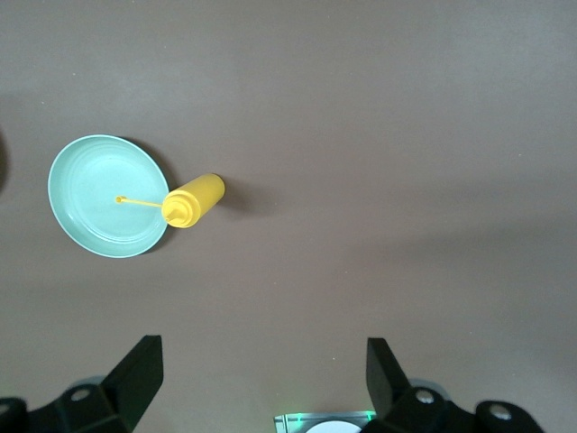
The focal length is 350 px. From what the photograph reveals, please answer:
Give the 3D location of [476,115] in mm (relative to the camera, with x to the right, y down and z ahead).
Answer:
(265, -148, 496)

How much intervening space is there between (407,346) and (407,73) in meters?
0.446

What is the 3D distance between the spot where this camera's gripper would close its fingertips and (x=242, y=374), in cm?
54.2

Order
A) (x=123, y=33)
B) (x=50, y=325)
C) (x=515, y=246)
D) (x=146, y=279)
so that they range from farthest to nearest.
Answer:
(x=50, y=325) > (x=146, y=279) > (x=515, y=246) > (x=123, y=33)

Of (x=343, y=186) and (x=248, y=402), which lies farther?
(x=248, y=402)

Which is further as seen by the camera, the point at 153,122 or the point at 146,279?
the point at 146,279

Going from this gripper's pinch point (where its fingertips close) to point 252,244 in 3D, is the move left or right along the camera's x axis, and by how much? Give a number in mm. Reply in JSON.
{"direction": "left", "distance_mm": 52}

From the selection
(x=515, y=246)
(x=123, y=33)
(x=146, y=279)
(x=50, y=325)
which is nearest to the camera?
(x=123, y=33)

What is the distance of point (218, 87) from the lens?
1.676ft

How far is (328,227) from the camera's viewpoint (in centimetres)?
55.6

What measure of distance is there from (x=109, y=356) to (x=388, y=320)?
0.522 m

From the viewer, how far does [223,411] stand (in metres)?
0.675

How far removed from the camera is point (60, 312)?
63.9 cm

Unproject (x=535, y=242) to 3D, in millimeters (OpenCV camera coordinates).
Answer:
(381, 37, 540)

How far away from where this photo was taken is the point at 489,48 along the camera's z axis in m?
0.472

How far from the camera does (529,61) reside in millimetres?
473

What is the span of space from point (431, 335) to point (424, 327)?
0.069 feet

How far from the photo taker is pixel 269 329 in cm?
61.6

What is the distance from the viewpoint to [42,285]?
62.7 cm

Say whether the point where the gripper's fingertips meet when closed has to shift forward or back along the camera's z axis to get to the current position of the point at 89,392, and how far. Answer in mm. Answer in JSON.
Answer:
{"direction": "back", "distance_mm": 57}

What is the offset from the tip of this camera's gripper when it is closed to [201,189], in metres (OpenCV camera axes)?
(-0.102, -0.096, 0.277)

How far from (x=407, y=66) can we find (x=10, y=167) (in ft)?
2.111

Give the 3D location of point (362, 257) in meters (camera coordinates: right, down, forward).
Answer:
(0.116, 0.064, 0.567)

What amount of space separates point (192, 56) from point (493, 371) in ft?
2.349

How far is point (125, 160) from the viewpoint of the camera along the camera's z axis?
546 mm

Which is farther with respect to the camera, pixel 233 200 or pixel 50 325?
pixel 50 325

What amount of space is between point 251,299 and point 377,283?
0.214m
